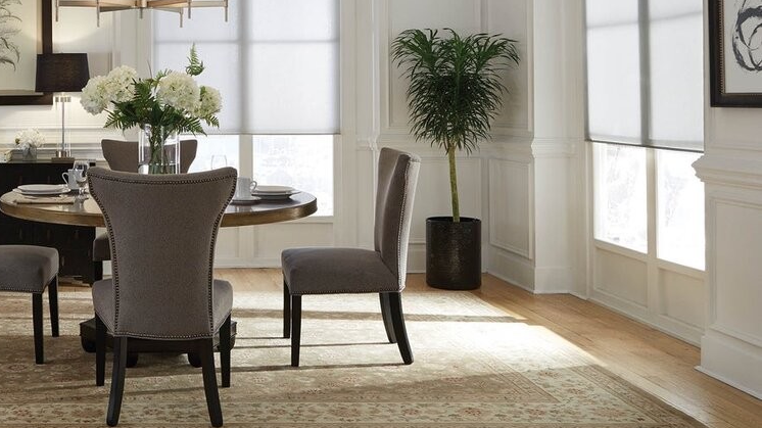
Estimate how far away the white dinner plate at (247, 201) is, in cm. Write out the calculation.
Edges: (231, 201), (260, 200)
Real size ≈ 12.4 cm
Size in pixels = √((260 - 231)² + (201 - 200)²) = 29 px
Focal length ≈ 900 px
Distance = focal length · real size / size in pixels = 900 · 12.4 / 29 = 384.8 cm
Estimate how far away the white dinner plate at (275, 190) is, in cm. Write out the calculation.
Edges: (252, 191), (298, 191)
Real size ≈ 20.8 cm
Size in pixels = 298 - 252 = 46 px
Distance = focal length · real size / size in pixels = 900 · 20.8 / 46 = 407.0 cm
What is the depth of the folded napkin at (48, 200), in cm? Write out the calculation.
Edges: (14, 200), (76, 200)
Real size ≈ 26.9 cm
Size in pixels = 76 - 14 = 62 px
Distance = focal length · real size / size in pixels = 900 · 26.9 / 62 = 390.5 cm
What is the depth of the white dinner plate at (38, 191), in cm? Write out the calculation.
Edges: (14, 190), (70, 190)
Real size ≈ 25.6 cm
Size in pixels = 70 - 14 = 56 px
Distance = focal length · real size / size in pixels = 900 · 25.6 / 56 = 411.4 cm
